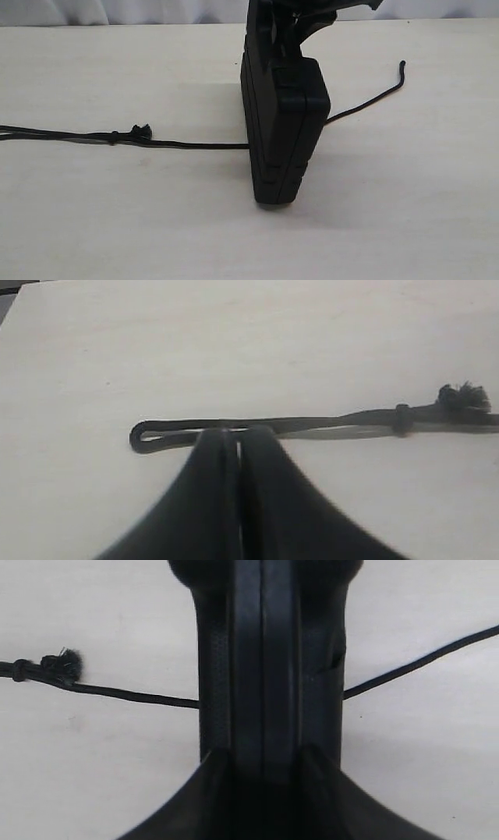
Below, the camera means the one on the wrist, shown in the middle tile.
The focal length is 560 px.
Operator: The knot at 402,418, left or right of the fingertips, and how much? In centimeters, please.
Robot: 11.7 to the right
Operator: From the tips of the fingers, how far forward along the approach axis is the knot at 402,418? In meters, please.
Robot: 0.254
